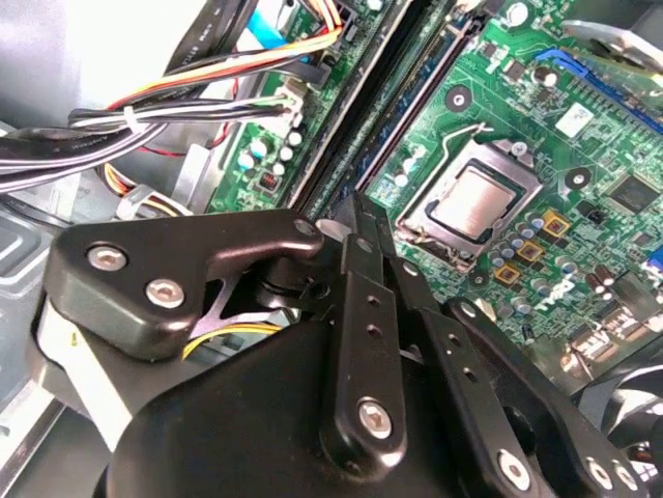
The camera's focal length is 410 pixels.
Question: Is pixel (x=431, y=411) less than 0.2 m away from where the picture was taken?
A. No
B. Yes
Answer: B

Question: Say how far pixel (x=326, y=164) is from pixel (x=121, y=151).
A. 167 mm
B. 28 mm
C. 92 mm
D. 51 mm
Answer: C

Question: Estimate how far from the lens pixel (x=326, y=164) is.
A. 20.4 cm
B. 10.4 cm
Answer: A

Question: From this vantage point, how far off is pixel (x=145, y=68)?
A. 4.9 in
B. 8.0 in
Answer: B

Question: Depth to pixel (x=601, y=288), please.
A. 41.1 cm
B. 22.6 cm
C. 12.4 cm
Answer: B

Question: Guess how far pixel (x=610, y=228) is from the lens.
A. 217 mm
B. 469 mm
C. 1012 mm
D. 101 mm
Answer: A

